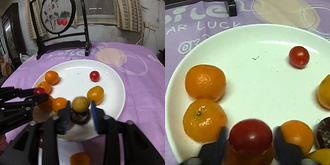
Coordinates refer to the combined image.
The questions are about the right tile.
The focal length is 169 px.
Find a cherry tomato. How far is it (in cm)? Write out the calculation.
Position in the image: (299, 56)
Endpoints: (298, 46), (298, 69)
Span in the image = 69 - 46 = 23 px
True span ≈ 3.2 cm
Depth = focal length · true span / span in the image = 169 · 3.2 / 23 = 23.5 cm
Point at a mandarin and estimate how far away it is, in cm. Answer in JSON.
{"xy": [247, 164], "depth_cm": 12.5}
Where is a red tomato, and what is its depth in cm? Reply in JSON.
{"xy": [250, 137], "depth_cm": 10.3}
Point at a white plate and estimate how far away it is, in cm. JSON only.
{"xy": [264, 83], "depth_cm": 21.8}
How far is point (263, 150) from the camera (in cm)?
10.7
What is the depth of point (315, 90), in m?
0.214
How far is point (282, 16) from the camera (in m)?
0.334
